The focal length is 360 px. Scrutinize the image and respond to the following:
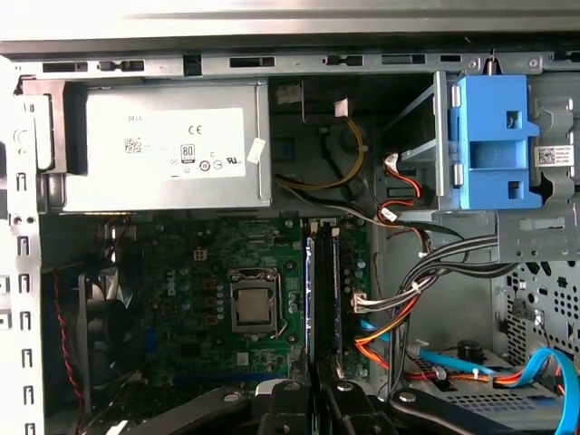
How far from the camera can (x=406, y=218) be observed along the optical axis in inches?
11.27

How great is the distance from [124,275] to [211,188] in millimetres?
130

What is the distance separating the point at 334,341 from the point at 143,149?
9.75 inches

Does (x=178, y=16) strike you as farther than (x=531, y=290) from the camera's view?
No

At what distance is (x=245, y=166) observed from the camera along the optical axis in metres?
0.23

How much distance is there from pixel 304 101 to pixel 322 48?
3.3 cm

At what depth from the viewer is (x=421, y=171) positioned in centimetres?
33.9

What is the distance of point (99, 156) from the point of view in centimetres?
22.4

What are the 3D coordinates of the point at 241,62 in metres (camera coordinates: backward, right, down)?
(-0.217, -0.029, -0.097)

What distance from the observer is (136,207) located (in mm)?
225

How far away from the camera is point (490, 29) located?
0.21 metres

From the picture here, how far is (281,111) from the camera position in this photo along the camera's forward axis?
14.40 inches

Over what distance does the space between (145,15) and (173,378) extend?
1.062 feet

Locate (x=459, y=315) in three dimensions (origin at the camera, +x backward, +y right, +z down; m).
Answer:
(-0.394, 0.188, 0.103)

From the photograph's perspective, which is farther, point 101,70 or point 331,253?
point 331,253

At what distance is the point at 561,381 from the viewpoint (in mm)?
272

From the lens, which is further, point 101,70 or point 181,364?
point 181,364
